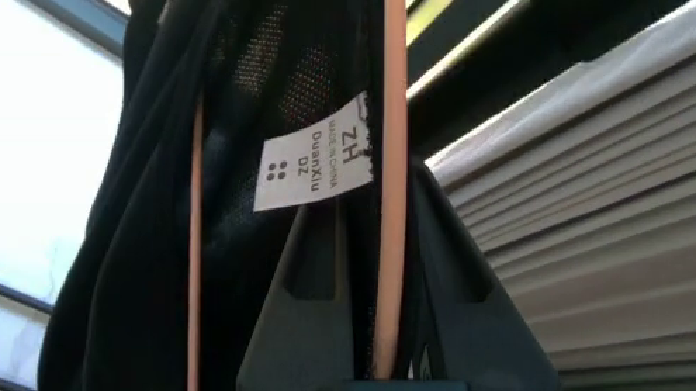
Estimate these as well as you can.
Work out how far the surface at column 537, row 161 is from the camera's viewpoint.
I'd say 82.9 cm.

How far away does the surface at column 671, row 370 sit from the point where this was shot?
It's 107.0 cm away.

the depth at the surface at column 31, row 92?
Roughly 102.8 cm from the viewpoint.

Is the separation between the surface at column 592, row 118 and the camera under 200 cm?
yes

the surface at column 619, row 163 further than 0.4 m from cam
yes

